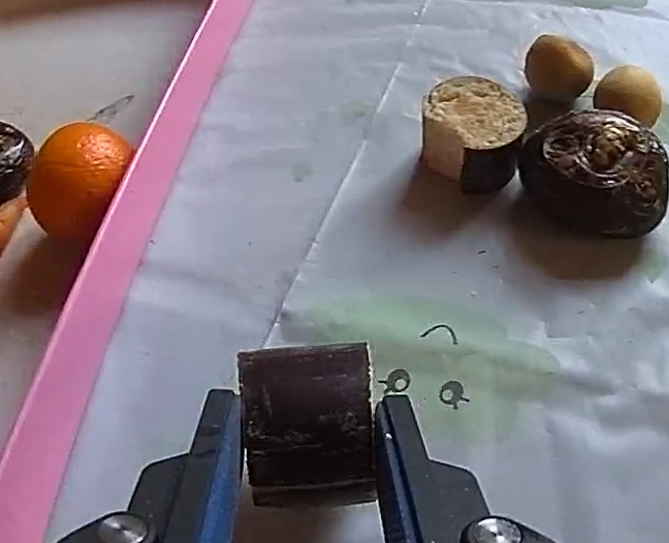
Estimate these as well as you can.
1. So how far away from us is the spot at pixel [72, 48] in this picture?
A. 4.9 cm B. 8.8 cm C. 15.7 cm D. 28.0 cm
D.
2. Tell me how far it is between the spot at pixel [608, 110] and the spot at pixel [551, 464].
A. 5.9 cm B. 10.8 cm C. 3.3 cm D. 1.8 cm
B.
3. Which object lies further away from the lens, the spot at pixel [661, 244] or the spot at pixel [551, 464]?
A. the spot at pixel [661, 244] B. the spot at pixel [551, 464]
A.
